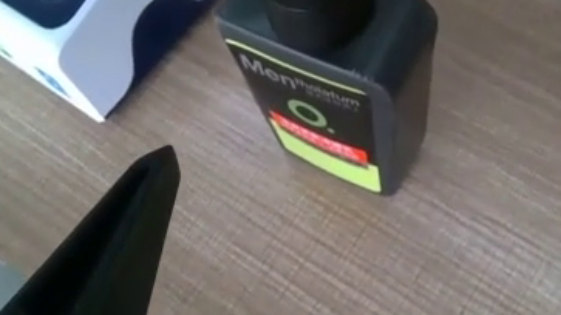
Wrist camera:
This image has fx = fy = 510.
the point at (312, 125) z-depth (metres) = 0.182
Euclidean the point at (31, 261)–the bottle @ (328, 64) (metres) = 0.191
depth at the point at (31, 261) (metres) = 0.254
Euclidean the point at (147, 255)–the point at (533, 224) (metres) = 0.170
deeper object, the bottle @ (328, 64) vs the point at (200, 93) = point at (200, 93)
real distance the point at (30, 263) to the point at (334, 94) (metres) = 0.184
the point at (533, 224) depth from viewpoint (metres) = 0.205
